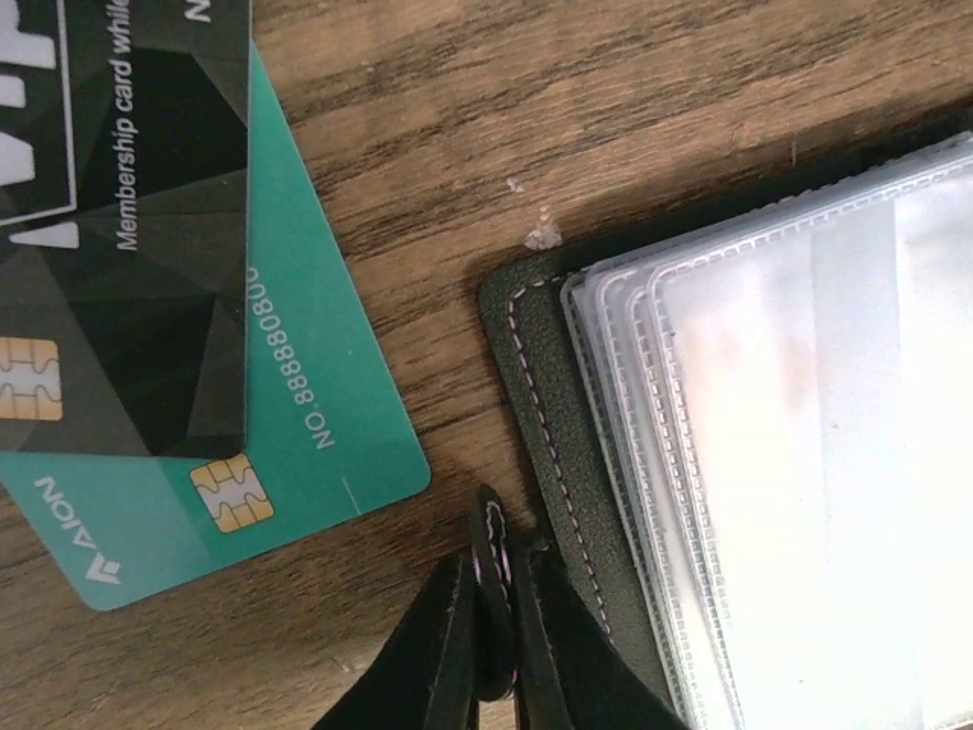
If motion from the black card at <122, 228>'s position to the teal card at <297, 412>'s position continued one more equal step, would it end up to the left or right of the teal card at <297, 412>? right
If you push the black card at <122, 228> sideways from its right side, as seen from the camera, does it move away from the gripper or toward the gripper? away from the gripper
Would you be wrong to say the teal card at <297, 412> is in neither the centre nor the left of the picture? yes
